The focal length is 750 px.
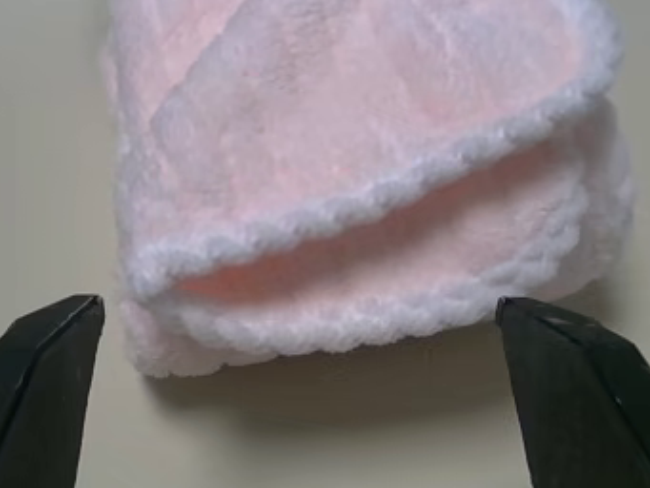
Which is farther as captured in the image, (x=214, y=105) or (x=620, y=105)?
(x=620, y=105)

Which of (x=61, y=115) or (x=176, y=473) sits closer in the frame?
(x=176, y=473)

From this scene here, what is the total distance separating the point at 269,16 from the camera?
0.188m

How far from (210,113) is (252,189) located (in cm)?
2.3

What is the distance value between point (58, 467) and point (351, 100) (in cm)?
11.1

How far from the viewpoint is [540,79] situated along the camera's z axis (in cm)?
16.7

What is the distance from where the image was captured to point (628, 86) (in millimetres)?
267

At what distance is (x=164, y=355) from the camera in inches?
6.64

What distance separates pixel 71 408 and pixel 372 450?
88mm

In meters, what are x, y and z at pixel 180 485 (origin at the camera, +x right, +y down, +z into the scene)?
(-0.032, 0.054, 0.163)

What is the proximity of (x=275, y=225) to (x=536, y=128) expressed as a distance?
0.057 meters

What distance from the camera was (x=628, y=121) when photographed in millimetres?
255

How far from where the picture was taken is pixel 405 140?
0.553 ft

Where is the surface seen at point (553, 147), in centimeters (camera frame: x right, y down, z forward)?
(4.8, -2.0, 16.7)

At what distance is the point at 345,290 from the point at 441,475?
0.156 feet

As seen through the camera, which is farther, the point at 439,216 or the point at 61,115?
the point at 61,115

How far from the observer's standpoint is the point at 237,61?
18.2 centimetres

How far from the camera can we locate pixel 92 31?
26.8 centimetres

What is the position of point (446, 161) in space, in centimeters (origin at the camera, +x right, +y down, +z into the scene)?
(2.4, -1.7, 16.0)

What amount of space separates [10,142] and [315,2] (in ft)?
0.355

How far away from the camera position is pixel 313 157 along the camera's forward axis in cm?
16.9
